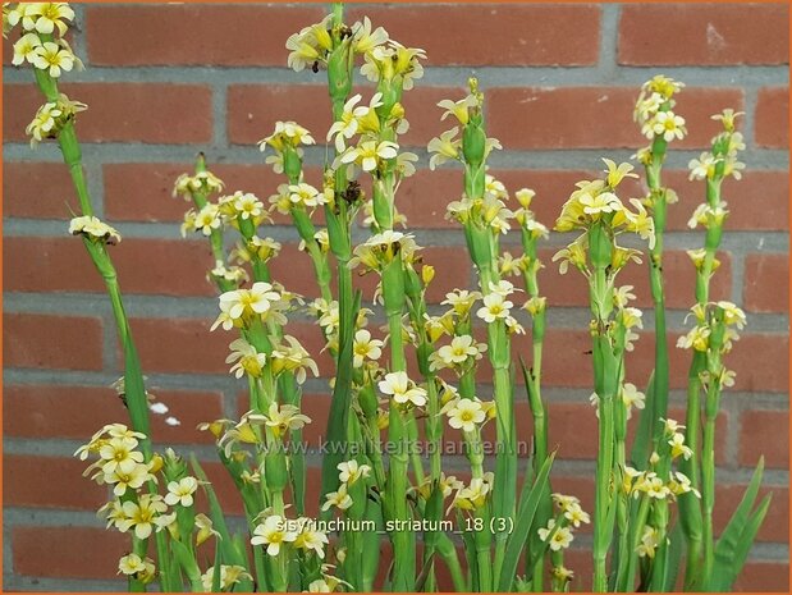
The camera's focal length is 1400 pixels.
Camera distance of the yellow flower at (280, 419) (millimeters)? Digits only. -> 831
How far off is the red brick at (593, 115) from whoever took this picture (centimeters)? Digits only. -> 122.6
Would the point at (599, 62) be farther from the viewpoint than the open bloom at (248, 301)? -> Yes.
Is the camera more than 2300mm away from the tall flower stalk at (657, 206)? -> No.
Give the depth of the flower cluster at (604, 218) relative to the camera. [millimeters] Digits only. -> 822
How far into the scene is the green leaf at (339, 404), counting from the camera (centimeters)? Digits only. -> 88.4
